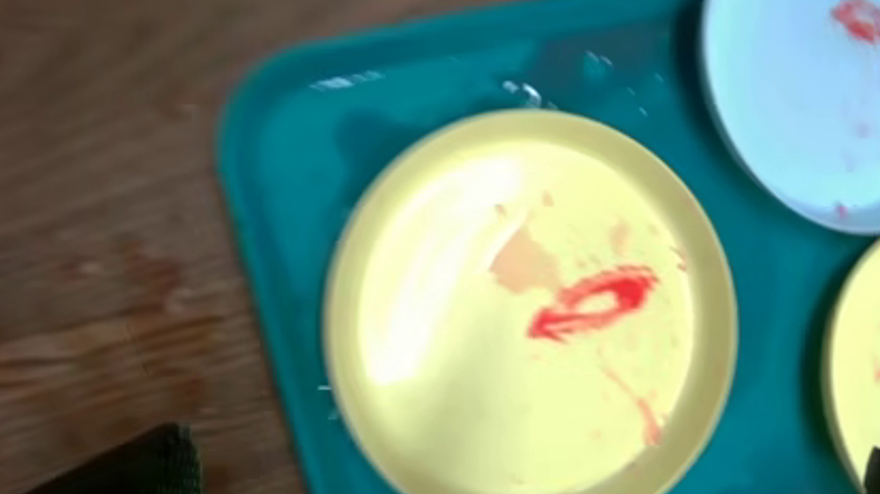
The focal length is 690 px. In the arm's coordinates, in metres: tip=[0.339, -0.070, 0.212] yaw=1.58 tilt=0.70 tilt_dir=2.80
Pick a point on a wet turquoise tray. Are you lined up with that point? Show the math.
Wet turquoise tray: at (582, 52)
Going straight down, the gripper lands at: (395, 385)
Error right in the picture ≈ 0.087 m
Error up in the picture ≈ 0.164 m
Picture right, in the arm's axes = (cos(yaw), sin(yaw)) = (cos(1.58), sin(1.58)) = (-0.009, 1.000)
Picture up, in the arm's axes = (-sin(yaw), cos(yaw)) = (-1.000, -0.009)
Move = error right × picture right + error up × picture up = 0.087 × (-0.009, 1.000) + 0.164 × (-1.000, -0.009) = (-0.165, 0.086) m
Goal = tip + move = (0.339, -0.070) + (-0.165, 0.086) = (0.174, 0.016) m
Length of the move = √((-0.165)² + 0.086²) = 0.186 m
Lined up (within 0.02 m)? 0.186 ≥ 0.02, so no
